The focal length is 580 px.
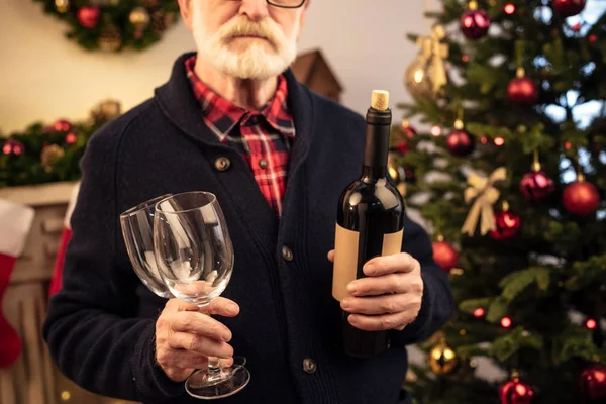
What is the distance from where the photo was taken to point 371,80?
2578 millimetres

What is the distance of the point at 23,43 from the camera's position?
1.92 metres

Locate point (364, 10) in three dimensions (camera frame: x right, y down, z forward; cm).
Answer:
(27, -83, 251)

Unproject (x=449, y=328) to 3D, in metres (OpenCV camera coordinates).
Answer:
(0.42, 0.36, 1.64)

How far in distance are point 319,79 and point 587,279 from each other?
1.21m

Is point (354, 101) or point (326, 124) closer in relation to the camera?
point (326, 124)

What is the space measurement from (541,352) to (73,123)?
62.5 inches

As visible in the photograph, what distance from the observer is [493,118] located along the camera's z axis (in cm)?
161

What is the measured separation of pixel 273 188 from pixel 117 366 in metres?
0.38

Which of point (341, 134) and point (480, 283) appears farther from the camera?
point (480, 283)

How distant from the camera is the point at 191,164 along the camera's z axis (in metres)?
0.97

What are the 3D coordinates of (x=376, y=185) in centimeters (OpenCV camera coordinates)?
(10, -2, 80)

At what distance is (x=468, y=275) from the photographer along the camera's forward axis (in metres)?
1.66

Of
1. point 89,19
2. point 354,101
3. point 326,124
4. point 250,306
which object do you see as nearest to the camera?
point 250,306

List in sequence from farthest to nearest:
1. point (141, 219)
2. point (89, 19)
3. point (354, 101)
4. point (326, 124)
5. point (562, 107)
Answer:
point (354, 101)
point (89, 19)
point (562, 107)
point (326, 124)
point (141, 219)

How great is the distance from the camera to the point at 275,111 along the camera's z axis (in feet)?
3.47

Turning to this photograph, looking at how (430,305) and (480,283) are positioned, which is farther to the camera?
(480,283)

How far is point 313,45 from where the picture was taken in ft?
8.04

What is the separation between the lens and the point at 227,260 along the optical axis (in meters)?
0.74

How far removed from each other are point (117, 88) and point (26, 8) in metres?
0.38

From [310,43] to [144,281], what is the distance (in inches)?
73.5

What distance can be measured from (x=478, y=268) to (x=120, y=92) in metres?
1.37

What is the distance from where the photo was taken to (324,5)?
243 cm
